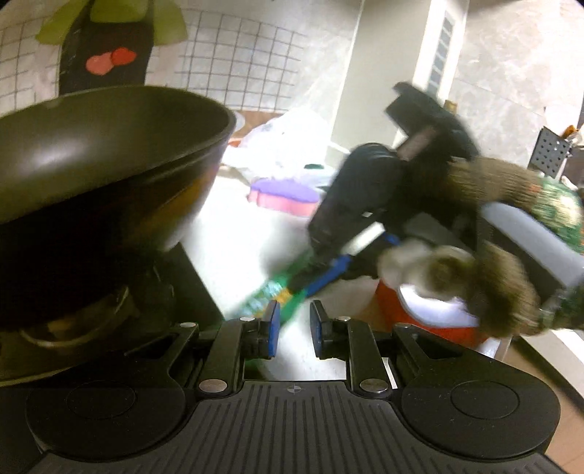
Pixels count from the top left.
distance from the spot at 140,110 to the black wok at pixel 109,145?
5.4 cm
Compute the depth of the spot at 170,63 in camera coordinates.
35.8 cm
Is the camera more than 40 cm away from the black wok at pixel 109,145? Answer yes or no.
no
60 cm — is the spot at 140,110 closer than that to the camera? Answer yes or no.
yes
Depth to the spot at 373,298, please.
29.8 cm
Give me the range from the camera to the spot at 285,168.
45.1 cm
